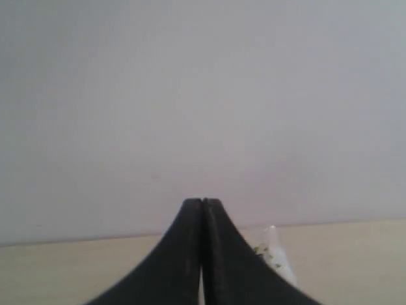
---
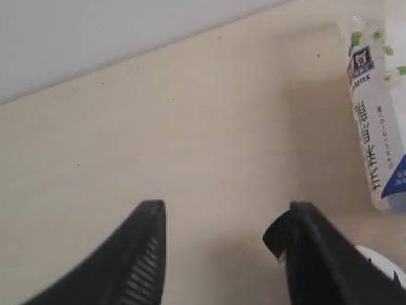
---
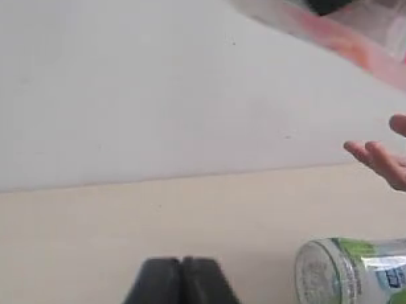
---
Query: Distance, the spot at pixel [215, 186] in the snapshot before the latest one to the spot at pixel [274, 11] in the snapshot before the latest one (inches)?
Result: 6.8
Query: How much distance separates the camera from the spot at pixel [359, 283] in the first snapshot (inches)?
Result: 22.4
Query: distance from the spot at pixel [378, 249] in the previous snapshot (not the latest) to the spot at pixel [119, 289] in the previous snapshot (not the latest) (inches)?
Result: 10.3
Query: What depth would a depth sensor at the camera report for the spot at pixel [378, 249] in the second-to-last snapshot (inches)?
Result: 11.9
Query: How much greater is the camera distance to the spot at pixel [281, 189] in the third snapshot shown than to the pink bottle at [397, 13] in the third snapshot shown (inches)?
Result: 18.2
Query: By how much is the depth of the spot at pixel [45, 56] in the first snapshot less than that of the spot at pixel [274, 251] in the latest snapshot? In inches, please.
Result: 10.0
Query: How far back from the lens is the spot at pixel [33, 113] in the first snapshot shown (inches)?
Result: 16.2
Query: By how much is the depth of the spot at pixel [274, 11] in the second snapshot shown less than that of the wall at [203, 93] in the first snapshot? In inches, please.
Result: 2.4
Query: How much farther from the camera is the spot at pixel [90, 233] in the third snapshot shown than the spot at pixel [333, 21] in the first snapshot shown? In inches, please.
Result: 6.6
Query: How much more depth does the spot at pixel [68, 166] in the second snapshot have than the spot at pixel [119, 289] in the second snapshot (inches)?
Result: 12.1
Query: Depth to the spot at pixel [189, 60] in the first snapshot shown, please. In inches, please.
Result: 17.0
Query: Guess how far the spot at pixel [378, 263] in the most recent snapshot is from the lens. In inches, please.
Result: 19.7
